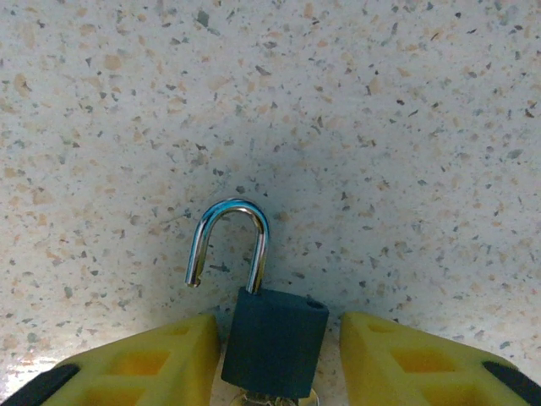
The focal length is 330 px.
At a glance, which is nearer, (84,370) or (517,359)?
(84,370)

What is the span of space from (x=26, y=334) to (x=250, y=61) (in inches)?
3.83

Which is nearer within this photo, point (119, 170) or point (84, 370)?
point (84, 370)

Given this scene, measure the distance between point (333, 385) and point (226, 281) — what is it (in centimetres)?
4.5

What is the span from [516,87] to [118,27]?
11.5 centimetres

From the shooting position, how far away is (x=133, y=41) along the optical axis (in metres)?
0.088

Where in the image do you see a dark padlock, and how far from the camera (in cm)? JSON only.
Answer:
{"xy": [272, 326], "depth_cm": 8.3}

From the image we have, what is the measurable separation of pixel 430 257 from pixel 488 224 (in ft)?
0.068

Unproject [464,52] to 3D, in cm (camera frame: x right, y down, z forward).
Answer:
(5.7, -4.5, 9.6)

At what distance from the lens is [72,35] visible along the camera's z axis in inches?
3.42

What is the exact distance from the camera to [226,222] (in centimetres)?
9.3

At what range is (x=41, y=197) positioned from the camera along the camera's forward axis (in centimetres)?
8.8

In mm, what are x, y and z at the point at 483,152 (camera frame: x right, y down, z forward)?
(64, -16, 98)

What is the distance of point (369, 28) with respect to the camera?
9.3 centimetres

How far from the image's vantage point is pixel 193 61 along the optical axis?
0.090 meters

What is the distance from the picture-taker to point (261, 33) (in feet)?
0.298

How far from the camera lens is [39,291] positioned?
0.294ft
